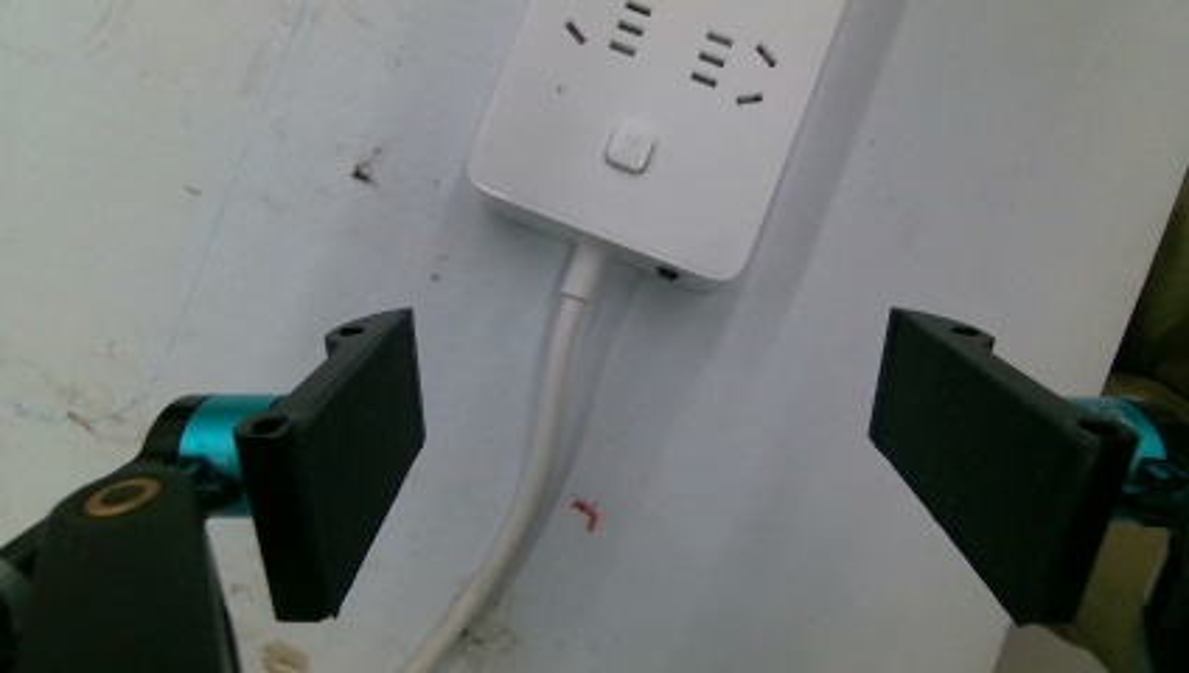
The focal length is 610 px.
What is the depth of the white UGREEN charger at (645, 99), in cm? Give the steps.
True size ≈ 8.4 cm
Endpoints: (512, 49), (787, 152)
Size in pixels = sqrt((787 - 512)^2 + (152 - 49)^2) = 294 px
Depth = focal length * true size / size in pixels = 610 * 8.4 / 294 = 17.4 cm
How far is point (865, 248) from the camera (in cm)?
20.2
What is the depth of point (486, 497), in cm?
20.2
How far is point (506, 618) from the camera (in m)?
0.202
